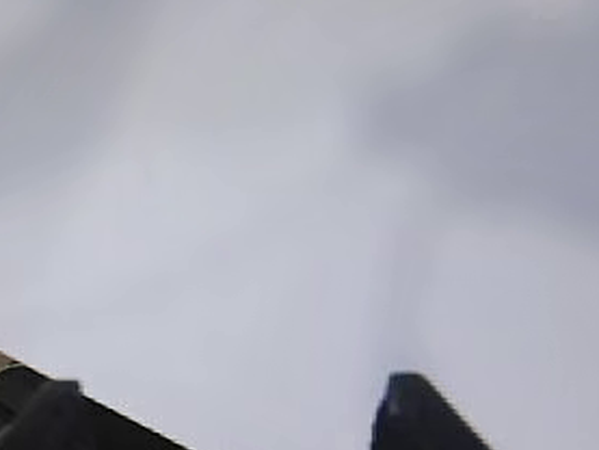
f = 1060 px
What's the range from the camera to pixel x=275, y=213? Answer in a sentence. It's about 39.9 centimetres away.
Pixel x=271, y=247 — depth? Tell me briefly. Depth: 39.8 centimetres.
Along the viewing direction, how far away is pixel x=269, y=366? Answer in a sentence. The depth is 39.5 centimetres.
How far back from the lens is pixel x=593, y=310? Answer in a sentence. That's 37.2 centimetres.
